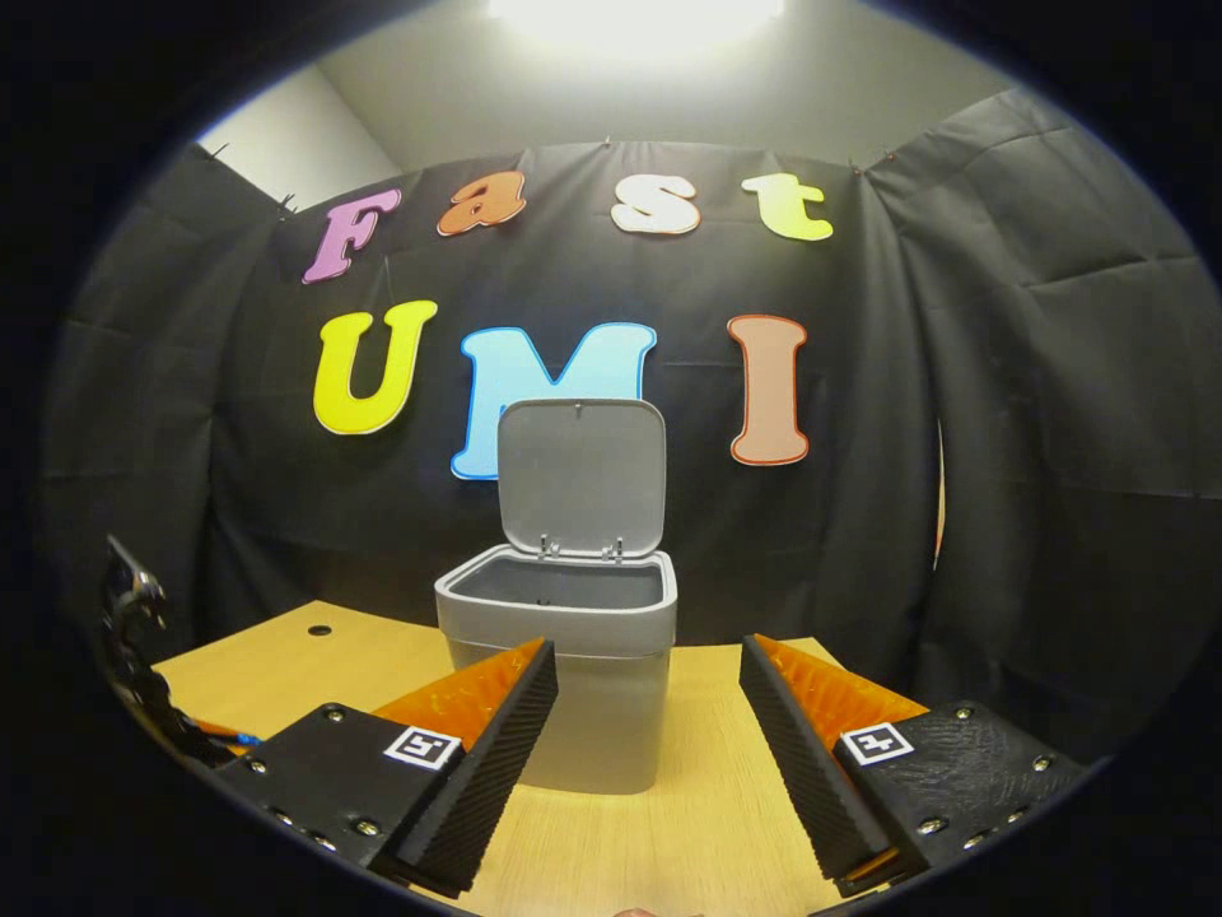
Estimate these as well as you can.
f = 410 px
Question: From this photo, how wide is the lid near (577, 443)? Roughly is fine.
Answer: 19 centimeters

